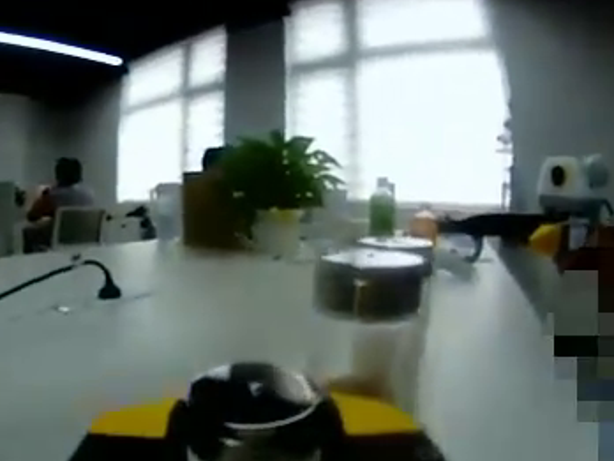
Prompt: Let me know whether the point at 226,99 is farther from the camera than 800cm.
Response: No.

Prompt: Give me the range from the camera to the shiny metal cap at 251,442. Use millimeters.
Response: Around 94mm.

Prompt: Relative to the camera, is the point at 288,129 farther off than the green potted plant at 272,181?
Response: Yes.

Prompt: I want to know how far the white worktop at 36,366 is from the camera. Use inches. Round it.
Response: That's 10in.

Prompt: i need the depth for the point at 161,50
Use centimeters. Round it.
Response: Roughly 368cm from the viewpoint.

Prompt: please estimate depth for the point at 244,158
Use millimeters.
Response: 1090mm.

